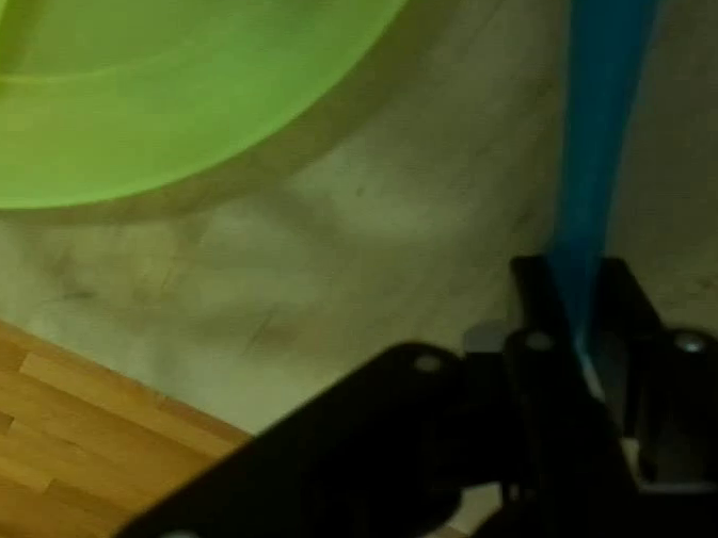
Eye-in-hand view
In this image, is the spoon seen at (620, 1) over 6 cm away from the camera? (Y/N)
Y
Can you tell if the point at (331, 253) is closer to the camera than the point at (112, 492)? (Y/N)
Y
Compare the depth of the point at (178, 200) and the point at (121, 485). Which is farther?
The point at (121, 485)
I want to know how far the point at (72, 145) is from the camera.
15 cm
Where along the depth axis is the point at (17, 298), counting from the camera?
19 cm
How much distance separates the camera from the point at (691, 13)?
14 cm
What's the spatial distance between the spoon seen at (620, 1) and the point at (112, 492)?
162 cm
